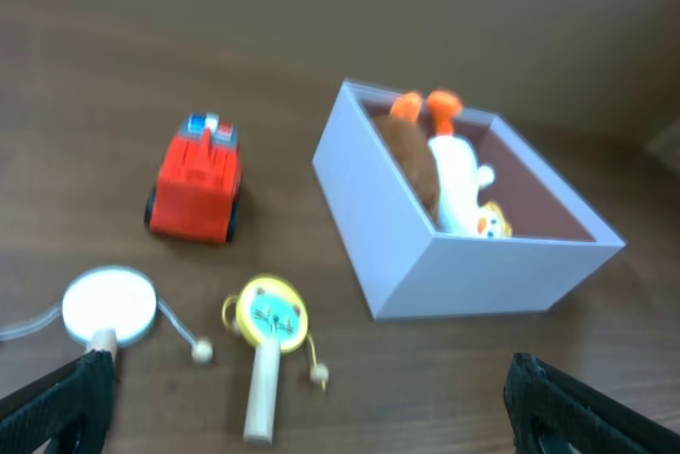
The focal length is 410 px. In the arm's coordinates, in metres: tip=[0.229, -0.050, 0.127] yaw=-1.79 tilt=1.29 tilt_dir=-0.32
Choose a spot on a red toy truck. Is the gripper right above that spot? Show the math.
Red toy truck: at (192, 207)
Where the gripper would land: below the image
Offset right in the image ≈ -0.047 m
Offset up in the image ≈ 0.156 m
Image right, in the arm's axes = (cos(yaw), sin(yaw)) = (cos(-1.79), sin(-1.79)) = (-0.217, -0.976)
Image up, in the arm's axes = (-sin(yaw), cos(yaw)) = (0.976, -0.217)
Move = offset right * image right + offset up * image up = -0.047 * (-0.217, -0.976) + 0.156 * (0.976, -0.217) = (0.162, 0.012) m
Target = tip + move = (0.229, -0.050) + (0.162, 0.012) = (0.391, -0.038) m
Length of the move = sqrt(0.162^2 + 0.012^2) = 0.162 m
Lined up (within 0.02 m)? 0.162 >= 0.02, so no
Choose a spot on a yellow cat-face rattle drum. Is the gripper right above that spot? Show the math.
Yellow cat-face rattle drum: at (270, 323)
Where the gripper would land: below the image
Offset right in the image ≈ 0.016 m
Offset up in the image ≈ 0.099 m
Image right, in the arm's axes = (cos(yaw), sin(yaw)) = (cos(-1.79), sin(-1.79)) = (-0.217, -0.976)
Image up, in the arm's axes = (-sin(yaw), cos(yaw)) = (0.976, -0.217)
Move = offset right * image right + offset up * image up = 0.016 * (-0.217, -0.976) + 0.099 * (0.976, -0.217) = (0.093, -0.037) m
Target = tip + move = (0.229, -0.050) + (0.093, -0.037) = (0.322, -0.087) m
Length of the move = sqrt(0.093^2 + (-0.037)^2) = 0.100 m
Lined up (within 0.02 m)? 0.100 >= 0.02, so no
